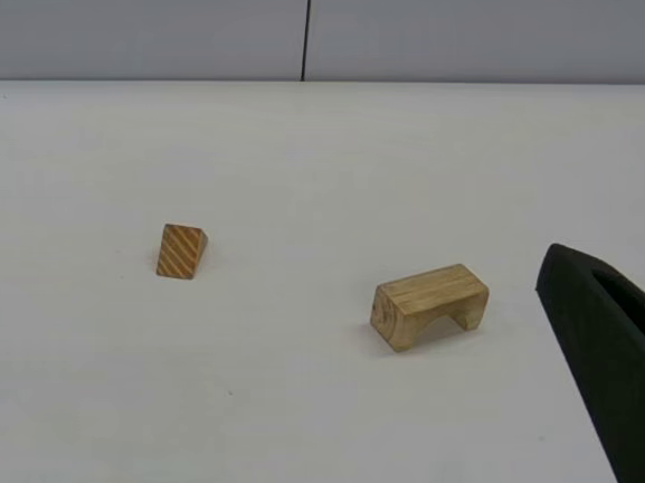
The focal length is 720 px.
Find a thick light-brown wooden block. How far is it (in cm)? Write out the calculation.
Pixel: (440, 292)
Opposite edges: (372, 323), (486, 288)
Size in the image = √((486 - 372)² + (323 - 288)²) = 119 px
True size ≈ 6.8 cm
Depth = focal length × true size / size in the image = 720 × 6.8 / 119 = 41.1 cm
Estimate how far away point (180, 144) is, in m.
0.614
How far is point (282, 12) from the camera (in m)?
0.688
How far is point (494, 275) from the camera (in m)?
0.477
